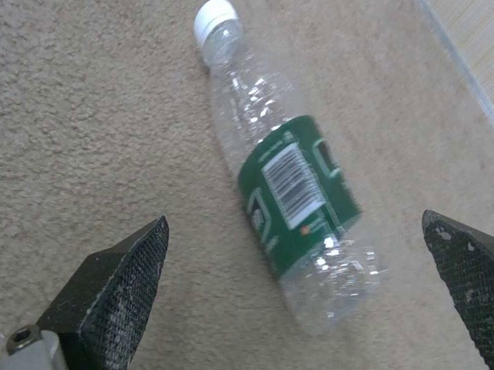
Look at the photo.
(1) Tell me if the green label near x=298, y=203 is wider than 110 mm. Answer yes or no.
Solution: No
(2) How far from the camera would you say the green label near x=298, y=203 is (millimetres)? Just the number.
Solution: 167
